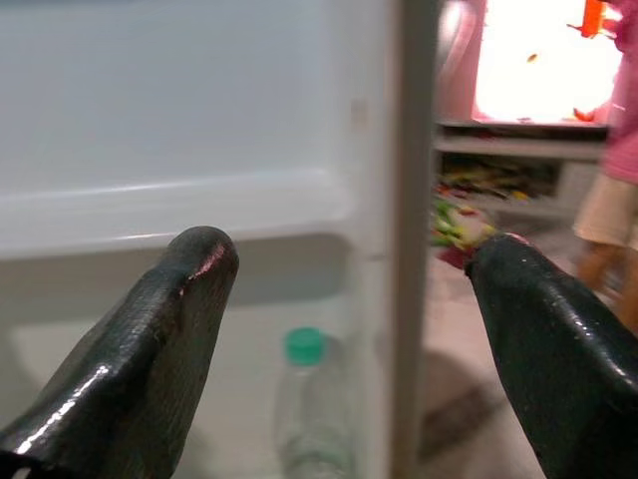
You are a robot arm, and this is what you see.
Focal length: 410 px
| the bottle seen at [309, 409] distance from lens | 30.7cm |
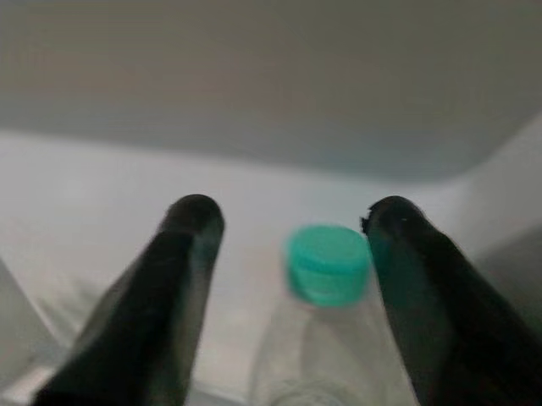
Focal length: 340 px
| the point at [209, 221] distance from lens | 9.3cm |
